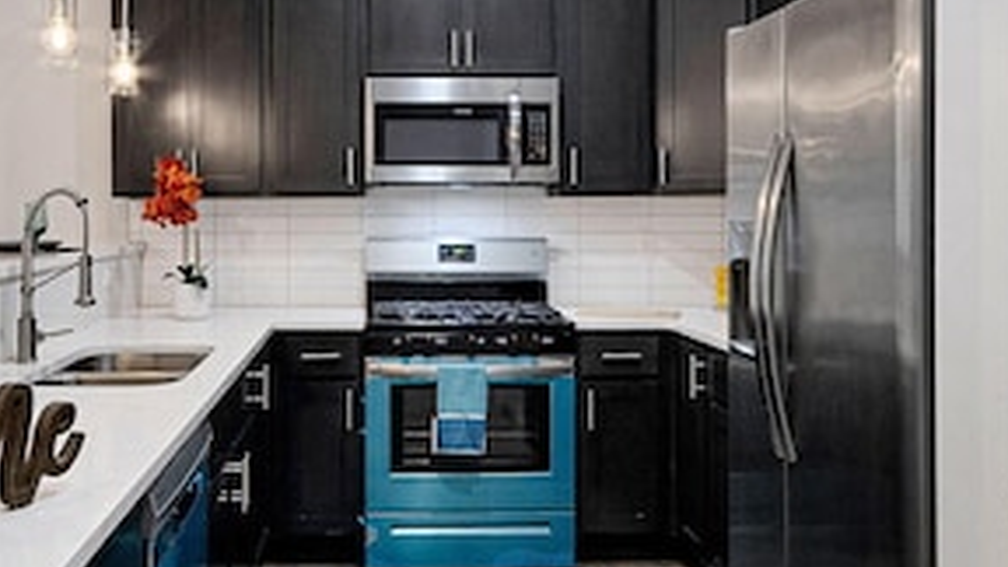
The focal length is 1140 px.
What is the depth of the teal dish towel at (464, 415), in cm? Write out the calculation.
Opposite edges: (463, 362), (458, 456)
Real size ≈ 35.3 cm
Size in pixels = √((463 − 458)² + (456 − 362)²) = 94 px
Depth = focal length × real size / size in pixels = 1140 × 35.3 / 94 = 428.1 cm
